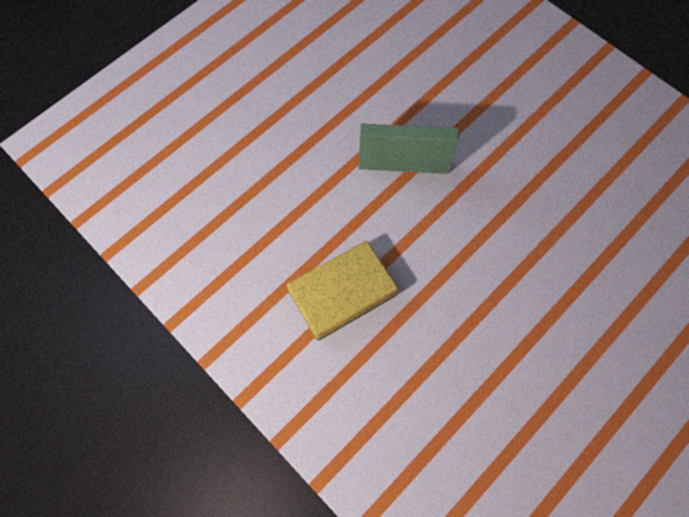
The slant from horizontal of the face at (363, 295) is 0 degrees.
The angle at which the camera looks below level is 69 degrees.
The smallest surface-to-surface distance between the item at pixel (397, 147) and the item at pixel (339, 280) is 4.0 inches.
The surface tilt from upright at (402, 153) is 0 degrees.
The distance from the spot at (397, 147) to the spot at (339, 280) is 6.4 inches.
